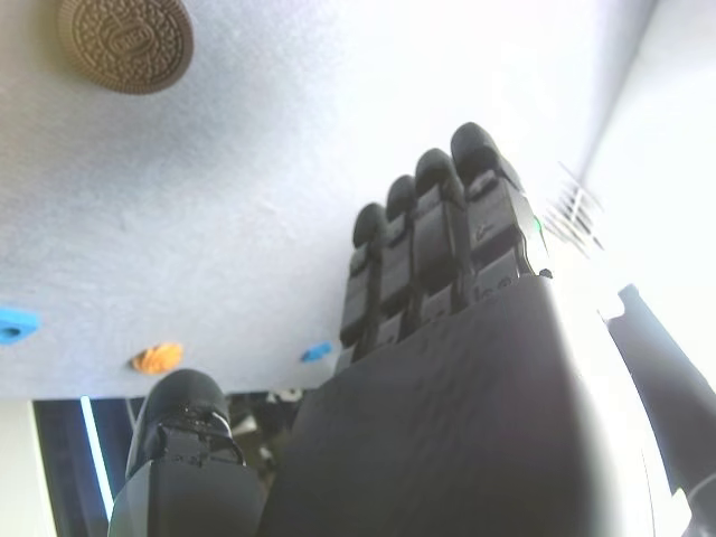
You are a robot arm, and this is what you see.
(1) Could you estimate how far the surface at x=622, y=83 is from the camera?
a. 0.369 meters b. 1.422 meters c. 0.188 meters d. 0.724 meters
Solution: a
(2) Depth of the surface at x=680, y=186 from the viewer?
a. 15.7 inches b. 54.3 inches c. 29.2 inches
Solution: a
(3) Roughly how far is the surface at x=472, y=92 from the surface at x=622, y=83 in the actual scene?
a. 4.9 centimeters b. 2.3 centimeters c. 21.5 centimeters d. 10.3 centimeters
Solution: c
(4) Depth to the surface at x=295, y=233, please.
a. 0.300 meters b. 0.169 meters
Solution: a
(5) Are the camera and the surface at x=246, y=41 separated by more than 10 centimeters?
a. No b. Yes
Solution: b
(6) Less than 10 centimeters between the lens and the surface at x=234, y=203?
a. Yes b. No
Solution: b
